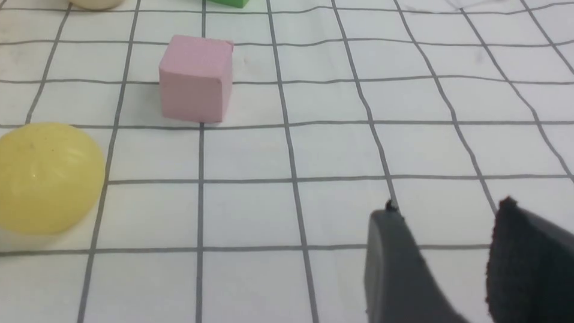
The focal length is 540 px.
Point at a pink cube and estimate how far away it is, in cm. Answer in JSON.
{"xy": [196, 62], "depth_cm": 29.4}
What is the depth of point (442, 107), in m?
0.321
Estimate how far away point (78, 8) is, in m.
0.393
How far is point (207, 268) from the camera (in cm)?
24.0
